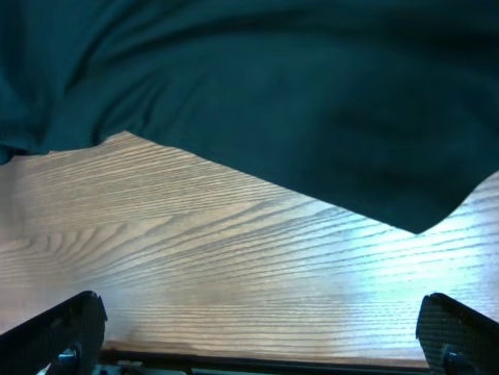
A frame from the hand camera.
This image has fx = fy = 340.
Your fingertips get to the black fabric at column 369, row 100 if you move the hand 0.08m right, 0.03m up and 0.17m forward.
